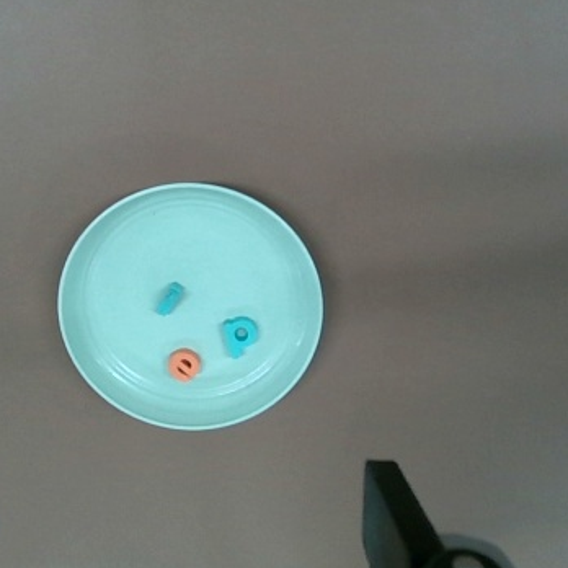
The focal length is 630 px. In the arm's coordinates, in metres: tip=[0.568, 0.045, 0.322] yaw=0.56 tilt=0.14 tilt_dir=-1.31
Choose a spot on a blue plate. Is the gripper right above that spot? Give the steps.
Blue plate: pixel (201, 237)
Spot straight below the gripper: (225, 215)
Offset right in the image ≈ -0.018 m
Offset up in the image ≈ -0.018 m
Image right, in the arm's axes = (cos(yaw), sin(yaw)) = (cos(0.56), sin(0.56)) = (0.847, 0.531)
Image up, in the arm's axes = (-sin(yaw), cos(yaw)) = (-0.531, 0.847)
Move = offset right × image right + offset up × image up = -0.018 × (0.847, 0.531) + (-0.018) × (-0.531, 0.847) = (-0.006, -0.025) m
Goal = tip + move = (0.568, 0.045) + (-0.006, -0.025) = (0.562, 0.020) m
Distance to move = √((-0.006)² + (-0.025)²) = 0.026 m
Lined up (within 0.02 m)? 0.026 ≥ 0.02, so no
